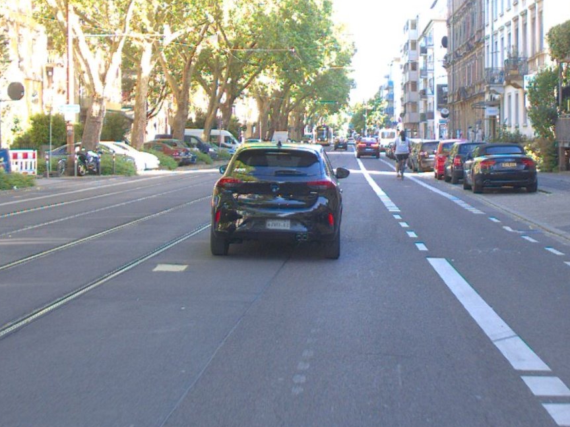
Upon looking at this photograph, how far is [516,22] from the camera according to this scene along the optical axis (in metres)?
61.9

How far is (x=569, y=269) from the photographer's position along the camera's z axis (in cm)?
1301

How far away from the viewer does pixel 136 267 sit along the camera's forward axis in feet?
40.5

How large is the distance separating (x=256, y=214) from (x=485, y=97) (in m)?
64.3

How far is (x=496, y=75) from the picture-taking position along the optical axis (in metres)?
67.0

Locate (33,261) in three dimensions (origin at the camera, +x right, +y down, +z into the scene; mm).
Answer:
(-2975, 544, 12888)

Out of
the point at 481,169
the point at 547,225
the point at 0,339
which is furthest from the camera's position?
the point at 481,169

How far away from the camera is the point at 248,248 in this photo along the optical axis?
13595 mm

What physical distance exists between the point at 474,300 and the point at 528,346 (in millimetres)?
2338

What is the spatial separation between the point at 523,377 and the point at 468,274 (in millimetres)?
5527

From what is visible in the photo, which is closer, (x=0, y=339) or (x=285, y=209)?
(x=0, y=339)

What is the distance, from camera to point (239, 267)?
41.4 ft

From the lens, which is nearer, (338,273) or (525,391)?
(525,391)

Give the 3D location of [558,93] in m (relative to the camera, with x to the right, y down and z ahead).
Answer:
(11.15, -4.64, 42.75)

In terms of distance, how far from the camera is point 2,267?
12.5 meters

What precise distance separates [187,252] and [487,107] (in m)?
64.1

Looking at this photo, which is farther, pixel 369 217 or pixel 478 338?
pixel 369 217

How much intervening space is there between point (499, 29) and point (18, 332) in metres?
63.1

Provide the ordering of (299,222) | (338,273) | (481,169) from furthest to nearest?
1. (481,169)
2. (299,222)
3. (338,273)

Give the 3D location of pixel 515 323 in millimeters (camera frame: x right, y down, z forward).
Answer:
(1951, 887, 8995)

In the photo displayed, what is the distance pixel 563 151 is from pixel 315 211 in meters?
31.0

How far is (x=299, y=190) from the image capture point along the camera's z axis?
43.2ft

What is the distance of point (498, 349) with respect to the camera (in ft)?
25.5
